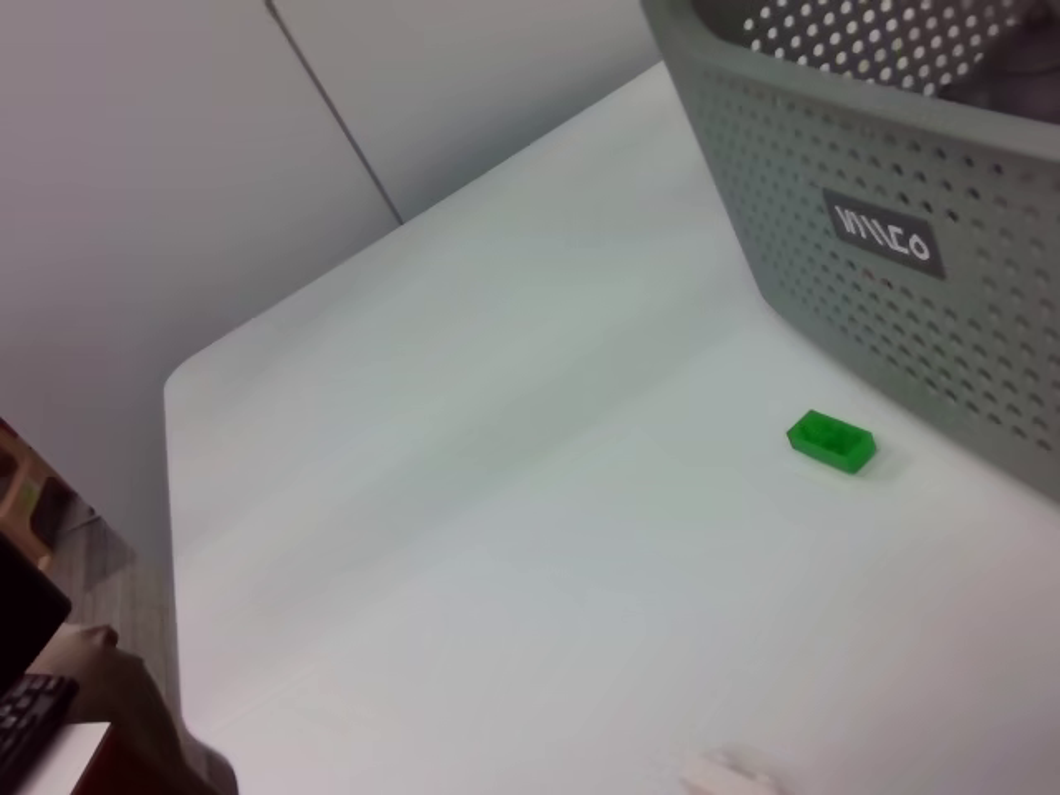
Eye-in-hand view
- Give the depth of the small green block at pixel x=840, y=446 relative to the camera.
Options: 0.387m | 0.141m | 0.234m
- 0.387m
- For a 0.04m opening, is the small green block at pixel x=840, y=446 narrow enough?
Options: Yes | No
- Yes
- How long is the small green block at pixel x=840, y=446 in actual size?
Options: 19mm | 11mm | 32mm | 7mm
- 32mm
